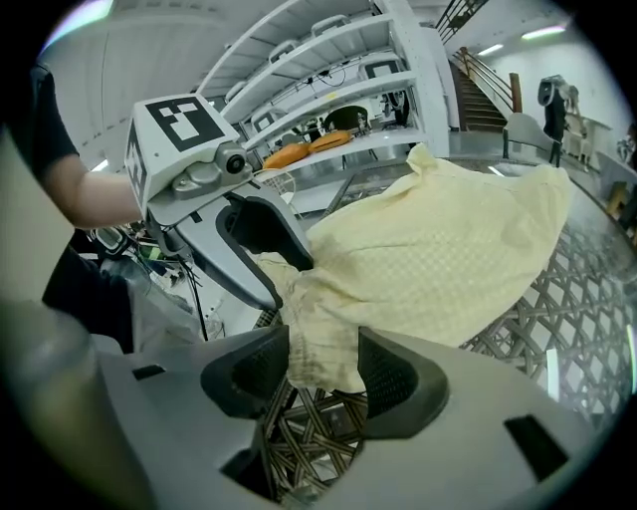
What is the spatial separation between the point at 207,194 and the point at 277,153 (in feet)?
4.506

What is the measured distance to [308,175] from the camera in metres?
2.162

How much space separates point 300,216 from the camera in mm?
1794

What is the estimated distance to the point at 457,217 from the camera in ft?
0.407

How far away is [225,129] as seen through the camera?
0.323 ft

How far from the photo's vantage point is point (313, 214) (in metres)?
1.734

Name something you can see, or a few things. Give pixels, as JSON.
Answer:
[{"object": "bunched waistband", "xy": [319, 339]}]

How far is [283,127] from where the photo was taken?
1131 mm

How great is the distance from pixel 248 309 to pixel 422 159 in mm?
1343

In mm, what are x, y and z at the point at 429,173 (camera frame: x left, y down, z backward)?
(-179, -132, -196)

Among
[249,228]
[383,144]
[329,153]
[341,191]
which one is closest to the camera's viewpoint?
[249,228]

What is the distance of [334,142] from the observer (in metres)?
1.082

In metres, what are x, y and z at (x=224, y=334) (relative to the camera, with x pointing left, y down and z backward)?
(0.758, 0.635, -1.004)

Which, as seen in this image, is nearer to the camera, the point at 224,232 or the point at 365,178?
the point at 224,232

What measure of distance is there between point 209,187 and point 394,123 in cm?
545.4

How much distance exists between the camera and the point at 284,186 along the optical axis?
231.7cm

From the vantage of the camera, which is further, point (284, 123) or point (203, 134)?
point (284, 123)

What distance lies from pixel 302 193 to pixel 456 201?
203.0cm
